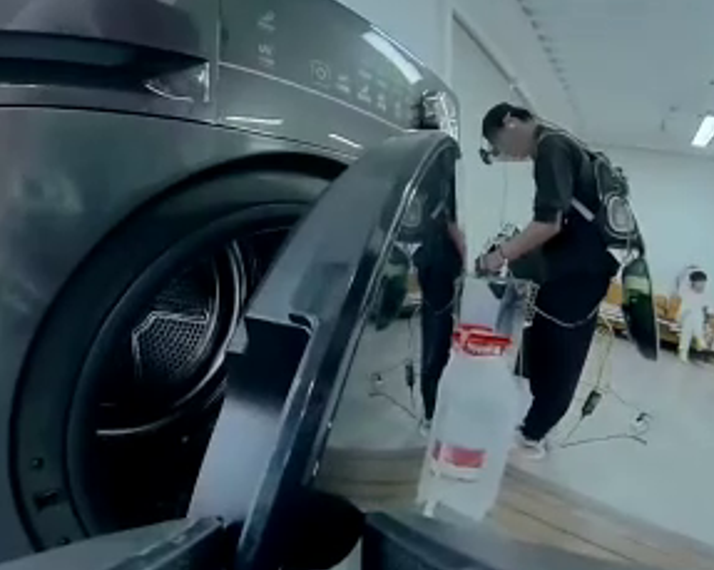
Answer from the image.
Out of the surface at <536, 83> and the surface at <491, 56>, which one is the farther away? surface at <536, 83>
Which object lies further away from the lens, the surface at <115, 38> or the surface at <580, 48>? surface at <580, 48>
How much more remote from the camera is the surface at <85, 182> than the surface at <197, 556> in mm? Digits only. 100
